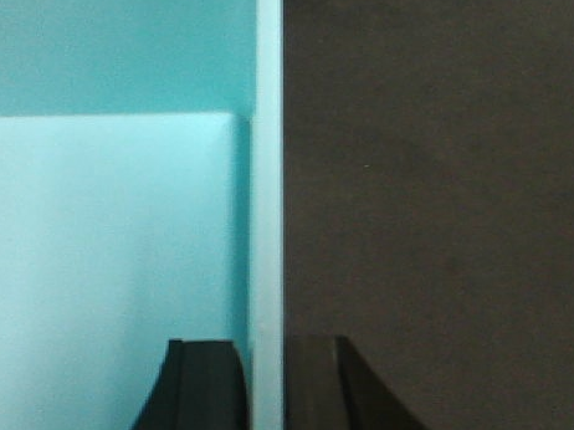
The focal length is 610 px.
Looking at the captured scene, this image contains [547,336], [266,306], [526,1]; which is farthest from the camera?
[526,1]

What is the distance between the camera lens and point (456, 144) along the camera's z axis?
1.985ft

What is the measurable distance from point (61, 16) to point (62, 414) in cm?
14.1

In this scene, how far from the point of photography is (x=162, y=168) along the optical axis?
22.0cm

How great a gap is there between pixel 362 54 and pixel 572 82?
0.215m

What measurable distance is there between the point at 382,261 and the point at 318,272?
5.6 cm

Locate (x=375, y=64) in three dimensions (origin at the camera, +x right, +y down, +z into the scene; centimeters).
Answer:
(9.6, -16.4, 67.1)

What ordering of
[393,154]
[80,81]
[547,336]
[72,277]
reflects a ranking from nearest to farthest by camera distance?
[72,277]
[80,81]
[547,336]
[393,154]

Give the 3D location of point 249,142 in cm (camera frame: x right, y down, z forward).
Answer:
(-1.4, -2.7, 22.9)

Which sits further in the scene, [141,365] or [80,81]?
[80,81]

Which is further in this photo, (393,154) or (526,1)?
(526,1)

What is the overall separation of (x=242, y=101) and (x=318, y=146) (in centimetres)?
38.0

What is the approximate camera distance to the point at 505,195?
571 mm

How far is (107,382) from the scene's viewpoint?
0.203 metres

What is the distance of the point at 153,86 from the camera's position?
234 millimetres

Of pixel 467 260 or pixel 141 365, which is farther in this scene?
pixel 467 260

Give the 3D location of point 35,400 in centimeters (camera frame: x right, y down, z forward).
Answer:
(-8.3, 6.1, 19.9)

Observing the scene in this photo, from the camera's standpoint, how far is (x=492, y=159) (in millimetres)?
595

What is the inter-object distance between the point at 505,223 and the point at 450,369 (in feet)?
0.497

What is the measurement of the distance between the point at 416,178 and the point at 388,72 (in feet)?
0.468

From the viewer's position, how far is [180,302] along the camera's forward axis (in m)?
0.206

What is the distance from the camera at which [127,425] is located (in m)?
0.208

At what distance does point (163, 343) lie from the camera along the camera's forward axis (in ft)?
0.672
